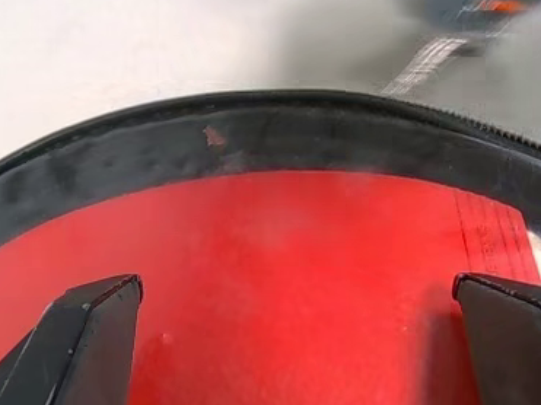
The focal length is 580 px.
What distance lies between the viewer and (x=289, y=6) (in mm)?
225

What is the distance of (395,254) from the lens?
0.401 feet

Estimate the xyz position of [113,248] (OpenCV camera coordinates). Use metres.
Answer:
(-0.038, 0.011, 0.136)

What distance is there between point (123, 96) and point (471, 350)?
14.8 cm

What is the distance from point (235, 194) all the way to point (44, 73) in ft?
0.408

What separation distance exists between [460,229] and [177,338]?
6.5 centimetres

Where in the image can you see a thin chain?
(429,63)

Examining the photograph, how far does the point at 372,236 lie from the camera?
0.414ft

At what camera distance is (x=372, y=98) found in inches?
5.47

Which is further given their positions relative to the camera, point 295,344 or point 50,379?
point 295,344

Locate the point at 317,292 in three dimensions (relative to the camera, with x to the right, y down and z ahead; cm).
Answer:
(1.0, 1.9, 11.7)

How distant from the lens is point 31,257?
0.460 ft

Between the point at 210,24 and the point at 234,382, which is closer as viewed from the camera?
the point at 234,382

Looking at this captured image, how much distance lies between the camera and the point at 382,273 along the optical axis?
0.390 feet

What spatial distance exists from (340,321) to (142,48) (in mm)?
152

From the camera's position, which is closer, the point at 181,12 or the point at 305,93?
the point at 305,93

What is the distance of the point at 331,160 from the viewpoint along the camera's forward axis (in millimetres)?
142

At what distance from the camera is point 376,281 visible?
117mm
